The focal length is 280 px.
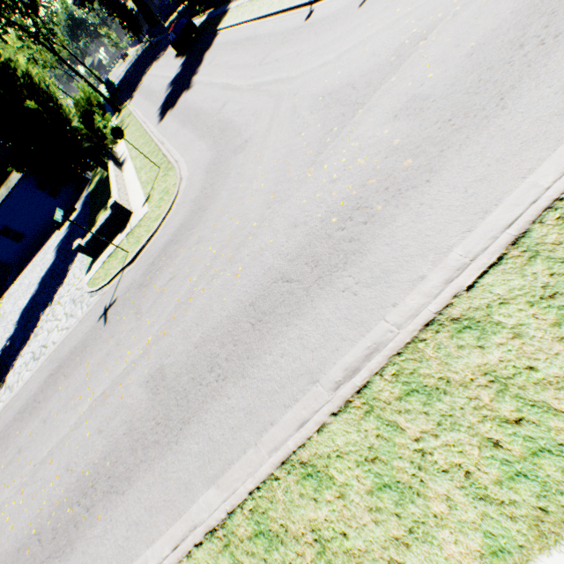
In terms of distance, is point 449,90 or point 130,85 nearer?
point 449,90

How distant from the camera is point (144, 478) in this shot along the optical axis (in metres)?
5.35

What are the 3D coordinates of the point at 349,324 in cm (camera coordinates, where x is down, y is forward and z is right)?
(66, 435, 104)

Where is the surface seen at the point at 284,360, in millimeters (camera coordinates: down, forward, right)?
(1324, 4734, 37)

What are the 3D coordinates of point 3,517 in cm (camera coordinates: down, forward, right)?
(634, 758, -748)

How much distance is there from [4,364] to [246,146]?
1597cm

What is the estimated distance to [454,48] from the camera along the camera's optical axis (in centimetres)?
572

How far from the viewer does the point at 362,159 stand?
19.1 ft

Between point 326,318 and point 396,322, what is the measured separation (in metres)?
1.10

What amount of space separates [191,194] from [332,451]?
30.3 ft

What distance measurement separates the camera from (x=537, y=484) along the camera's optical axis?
250cm

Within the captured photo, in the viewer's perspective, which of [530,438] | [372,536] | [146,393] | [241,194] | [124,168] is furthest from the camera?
[124,168]

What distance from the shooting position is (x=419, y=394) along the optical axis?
332 cm

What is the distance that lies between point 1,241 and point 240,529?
100.0ft

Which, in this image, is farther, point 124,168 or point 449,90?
point 124,168

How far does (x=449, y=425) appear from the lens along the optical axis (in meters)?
3.03

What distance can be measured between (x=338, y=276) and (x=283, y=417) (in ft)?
7.97

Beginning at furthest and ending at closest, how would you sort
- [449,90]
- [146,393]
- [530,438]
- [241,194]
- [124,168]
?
1. [124,168]
2. [241,194]
3. [146,393]
4. [449,90]
5. [530,438]

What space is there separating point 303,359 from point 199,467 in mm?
2570

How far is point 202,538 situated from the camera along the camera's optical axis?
4.05m

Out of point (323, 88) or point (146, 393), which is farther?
point (323, 88)

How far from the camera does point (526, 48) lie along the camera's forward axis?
474 centimetres

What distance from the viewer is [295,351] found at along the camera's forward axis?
15.4 ft
